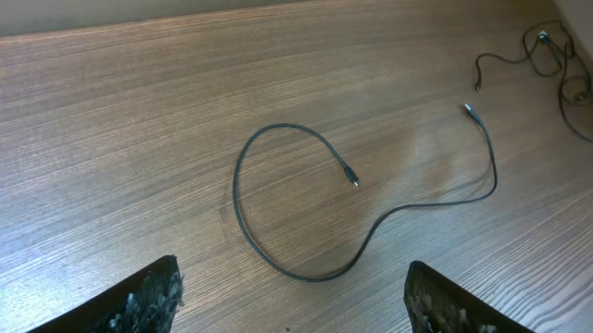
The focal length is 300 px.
Operator: What's the distance between point (x=414, y=239) and point (x=70, y=14) (millimetres)?
Robot: 551 millimeters.
Operator: At what distance from the camera does point (x=286, y=178) appear (millimetres)?
Robot: 408 millimeters.
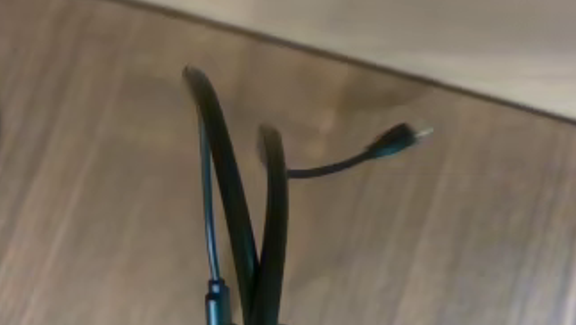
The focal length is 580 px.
Operator: What's the distance between point (x=452, y=106) and point (x=13, y=116) (millimetres)?
Robot: 205 millimeters.
Operator: At what distance from the camera does point (x=348, y=224) appear (millimetres)?
Robot: 263 millimeters.
